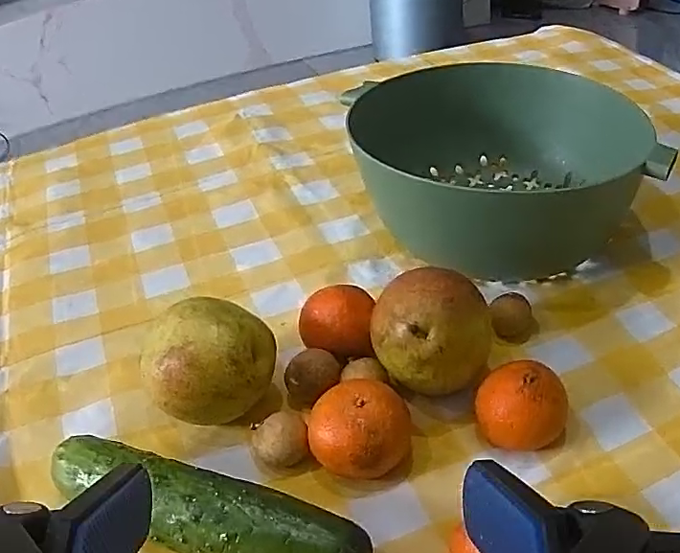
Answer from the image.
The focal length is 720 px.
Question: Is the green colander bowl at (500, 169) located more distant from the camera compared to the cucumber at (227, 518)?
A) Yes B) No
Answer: A

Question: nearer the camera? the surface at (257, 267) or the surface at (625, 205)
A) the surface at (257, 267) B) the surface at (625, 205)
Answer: B

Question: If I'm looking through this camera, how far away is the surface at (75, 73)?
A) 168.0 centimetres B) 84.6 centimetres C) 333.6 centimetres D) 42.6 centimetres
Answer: A

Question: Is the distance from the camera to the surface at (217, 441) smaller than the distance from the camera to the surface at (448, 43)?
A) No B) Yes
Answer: B

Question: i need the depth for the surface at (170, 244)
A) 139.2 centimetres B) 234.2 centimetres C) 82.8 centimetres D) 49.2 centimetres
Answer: D

